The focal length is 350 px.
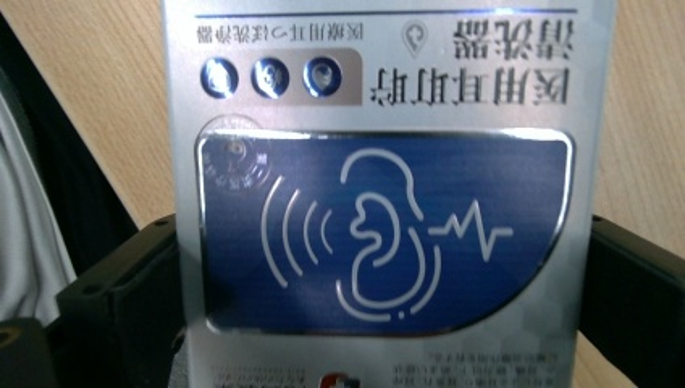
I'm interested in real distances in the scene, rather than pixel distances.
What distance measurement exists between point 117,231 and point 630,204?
0.722ft

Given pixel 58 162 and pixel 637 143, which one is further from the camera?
pixel 58 162

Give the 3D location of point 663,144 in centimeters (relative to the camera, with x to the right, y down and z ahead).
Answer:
(9.4, -1.4, 10.2)

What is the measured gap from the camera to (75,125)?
0.362ft

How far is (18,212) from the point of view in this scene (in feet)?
0.545

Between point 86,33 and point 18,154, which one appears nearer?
point 86,33

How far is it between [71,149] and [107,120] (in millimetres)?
83

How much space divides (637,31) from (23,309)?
10.74 inches

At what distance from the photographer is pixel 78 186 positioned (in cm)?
17.4

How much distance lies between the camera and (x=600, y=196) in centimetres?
10.6

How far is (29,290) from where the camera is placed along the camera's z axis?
0.570 ft

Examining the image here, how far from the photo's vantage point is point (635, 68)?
0.099 m

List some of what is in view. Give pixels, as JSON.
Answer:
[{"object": "silver-and-blue box", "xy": [380, 210]}]

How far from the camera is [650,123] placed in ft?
0.333

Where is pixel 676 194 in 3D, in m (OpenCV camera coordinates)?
(0.100, 0.000, 0.104)

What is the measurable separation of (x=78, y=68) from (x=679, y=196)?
18.7 centimetres

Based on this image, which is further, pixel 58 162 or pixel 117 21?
pixel 58 162

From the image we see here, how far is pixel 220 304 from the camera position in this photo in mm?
71
